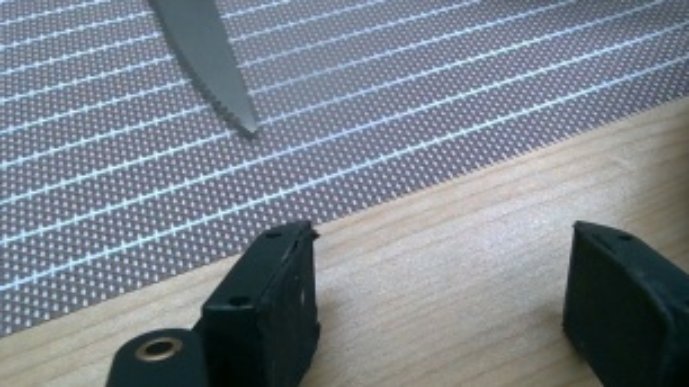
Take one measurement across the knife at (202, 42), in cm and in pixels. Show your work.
Real size ≈ 1.6 cm
Endpoints: (177, 54), (224, 33)
Size in pixels = √((224 − 177)² + (54 − 33)²) = 51 px
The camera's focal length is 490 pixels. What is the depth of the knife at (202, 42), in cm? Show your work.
Distance = focal length × real size / size in pixels = 490 × 1.6 / 51 = 15.4 cm
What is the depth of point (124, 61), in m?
0.15
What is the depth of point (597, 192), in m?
0.12
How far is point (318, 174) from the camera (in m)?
0.13
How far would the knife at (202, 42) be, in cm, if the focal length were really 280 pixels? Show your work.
Distance = focal length × real size / size in pixels = 280 × 1.6 / 51 = 8.8 cm
